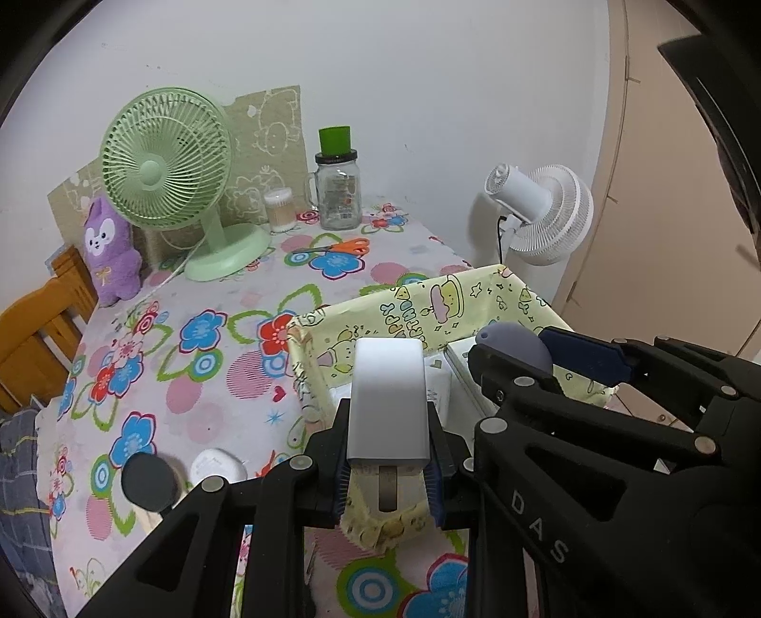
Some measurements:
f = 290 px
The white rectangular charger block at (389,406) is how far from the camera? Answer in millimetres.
About 91 millimetres
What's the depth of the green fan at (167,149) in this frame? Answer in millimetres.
About 224 millimetres
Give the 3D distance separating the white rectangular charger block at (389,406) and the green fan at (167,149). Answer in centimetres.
About 38 centimetres
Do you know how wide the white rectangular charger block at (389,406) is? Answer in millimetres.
About 24 millimetres
